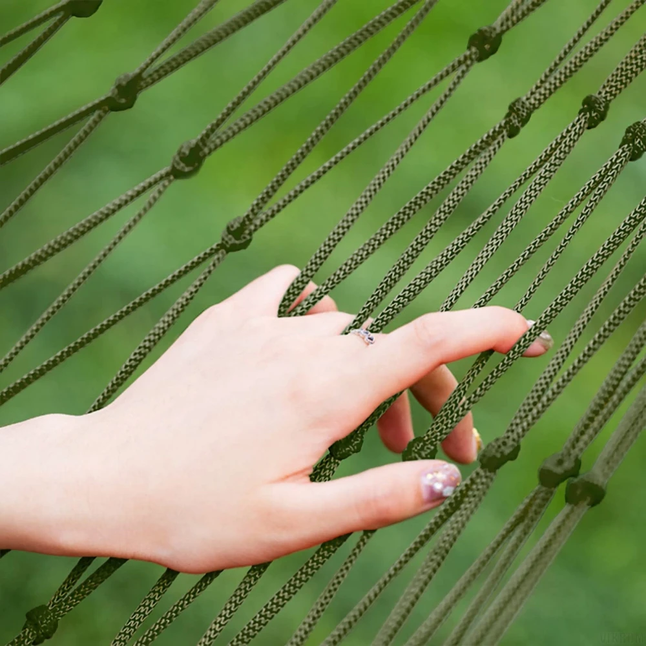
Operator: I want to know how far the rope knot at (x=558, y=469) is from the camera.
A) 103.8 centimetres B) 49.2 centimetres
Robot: B
